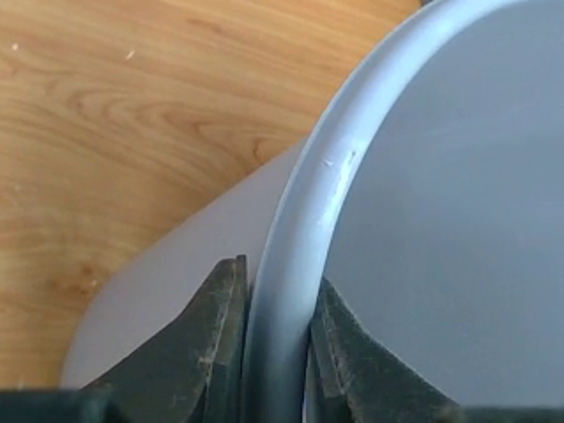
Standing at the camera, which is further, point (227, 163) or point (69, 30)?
point (227, 163)

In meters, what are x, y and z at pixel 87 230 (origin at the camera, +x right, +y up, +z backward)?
(-0.105, -0.010, -0.371)

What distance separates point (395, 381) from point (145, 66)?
34.9 cm

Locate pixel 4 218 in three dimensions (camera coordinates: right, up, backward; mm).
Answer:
(-142, -4, -351)

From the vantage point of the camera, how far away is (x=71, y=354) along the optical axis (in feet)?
1.132

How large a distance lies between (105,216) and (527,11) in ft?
0.866

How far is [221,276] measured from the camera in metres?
0.136

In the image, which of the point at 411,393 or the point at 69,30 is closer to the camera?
the point at 411,393

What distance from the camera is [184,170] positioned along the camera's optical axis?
16.02 inches

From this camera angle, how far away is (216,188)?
16.36 inches

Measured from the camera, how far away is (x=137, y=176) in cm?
39.1

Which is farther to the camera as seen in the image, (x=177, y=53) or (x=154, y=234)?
(x=177, y=53)

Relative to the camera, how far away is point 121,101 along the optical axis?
1.296ft

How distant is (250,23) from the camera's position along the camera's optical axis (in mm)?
450

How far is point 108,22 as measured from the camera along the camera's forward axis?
15.73 inches

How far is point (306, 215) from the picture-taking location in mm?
123

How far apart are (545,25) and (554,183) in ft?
0.297

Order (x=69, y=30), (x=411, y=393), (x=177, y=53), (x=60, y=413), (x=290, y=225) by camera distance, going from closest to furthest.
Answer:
(x=60, y=413), (x=411, y=393), (x=290, y=225), (x=69, y=30), (x=177, y=53)

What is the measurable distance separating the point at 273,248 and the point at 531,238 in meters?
0.178

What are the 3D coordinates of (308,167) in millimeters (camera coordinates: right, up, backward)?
(5, 8, -128)

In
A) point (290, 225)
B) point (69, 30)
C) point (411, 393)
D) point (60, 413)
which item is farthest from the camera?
point (69, 30)

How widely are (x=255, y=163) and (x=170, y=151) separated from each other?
57mm

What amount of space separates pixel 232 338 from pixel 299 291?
0.018 meters
